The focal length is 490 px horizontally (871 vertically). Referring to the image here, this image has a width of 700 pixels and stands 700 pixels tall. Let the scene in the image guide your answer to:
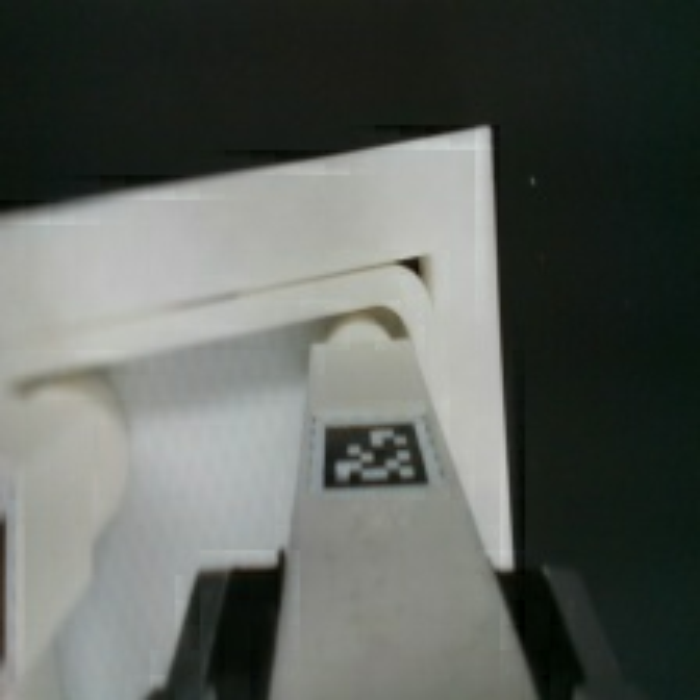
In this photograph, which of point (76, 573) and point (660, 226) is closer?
point (76, 573)

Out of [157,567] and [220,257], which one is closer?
[220,257]

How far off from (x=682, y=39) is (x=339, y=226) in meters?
0.13

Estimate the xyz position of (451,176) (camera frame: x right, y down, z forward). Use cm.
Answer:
(3.0, -3.0, 15.5)

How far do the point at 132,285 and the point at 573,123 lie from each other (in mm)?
156

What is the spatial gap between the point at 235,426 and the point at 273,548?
0.03 m

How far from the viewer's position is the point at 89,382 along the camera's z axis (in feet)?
0.57

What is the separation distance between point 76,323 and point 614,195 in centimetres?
18.7

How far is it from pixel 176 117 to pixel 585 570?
0.18 m

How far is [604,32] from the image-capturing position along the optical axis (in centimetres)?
17.9

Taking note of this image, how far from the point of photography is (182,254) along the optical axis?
155mm

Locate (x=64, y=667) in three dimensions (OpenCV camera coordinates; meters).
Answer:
(-0.112, 0.070, 0.190)

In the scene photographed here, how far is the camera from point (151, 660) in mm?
191

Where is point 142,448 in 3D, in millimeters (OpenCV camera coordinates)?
(-80, 22, 186)

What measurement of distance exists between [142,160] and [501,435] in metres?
0.14

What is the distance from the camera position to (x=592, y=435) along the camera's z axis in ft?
0.62

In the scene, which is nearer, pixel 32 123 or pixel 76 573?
pixel 76 573

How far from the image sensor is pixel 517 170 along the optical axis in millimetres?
182

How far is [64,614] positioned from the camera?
0.14 meters

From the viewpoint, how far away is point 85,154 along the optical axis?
0.587ft

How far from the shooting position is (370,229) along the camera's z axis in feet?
0.51
